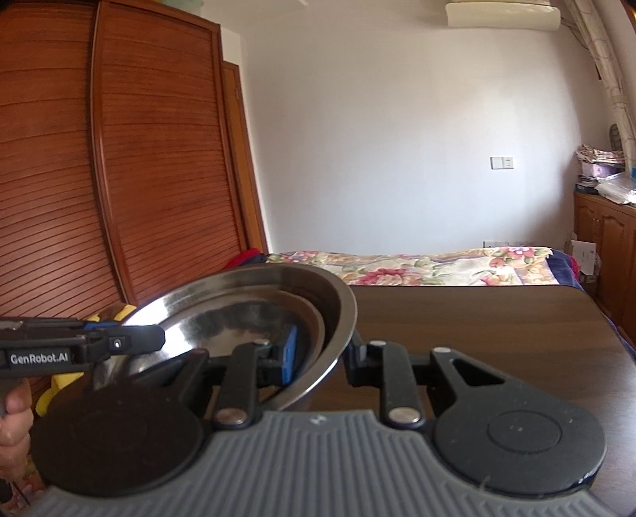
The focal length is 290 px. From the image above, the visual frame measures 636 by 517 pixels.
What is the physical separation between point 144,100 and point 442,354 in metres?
1.259

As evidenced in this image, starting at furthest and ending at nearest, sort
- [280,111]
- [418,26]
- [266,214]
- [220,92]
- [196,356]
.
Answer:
[266,214]
[280,111]
[418,26]
[220,92]
[196,356]

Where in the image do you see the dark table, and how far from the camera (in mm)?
[496,330], 292 mm

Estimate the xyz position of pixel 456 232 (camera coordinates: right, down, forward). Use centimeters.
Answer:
(96.0, -21.4, 191.7)

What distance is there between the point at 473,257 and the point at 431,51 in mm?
1488

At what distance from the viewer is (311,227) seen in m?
2.362

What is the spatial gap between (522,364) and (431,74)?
80.88 inches

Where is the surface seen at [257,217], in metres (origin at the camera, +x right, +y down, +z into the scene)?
(-0.526, -0.382, 2.422)

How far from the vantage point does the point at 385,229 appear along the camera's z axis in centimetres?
212.6

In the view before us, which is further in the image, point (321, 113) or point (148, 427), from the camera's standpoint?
point (321, 113)

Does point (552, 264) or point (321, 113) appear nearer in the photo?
point (552, 264)

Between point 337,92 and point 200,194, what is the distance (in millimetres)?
1372

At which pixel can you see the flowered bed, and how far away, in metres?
(417, 268), 1.236 metres

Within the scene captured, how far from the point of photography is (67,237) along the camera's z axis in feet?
2.216

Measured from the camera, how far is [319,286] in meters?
0.171

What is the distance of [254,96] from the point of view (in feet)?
7.138

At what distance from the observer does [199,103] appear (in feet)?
3.750

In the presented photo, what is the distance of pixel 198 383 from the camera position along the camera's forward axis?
75mm

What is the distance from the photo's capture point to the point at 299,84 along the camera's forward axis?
6.563ft
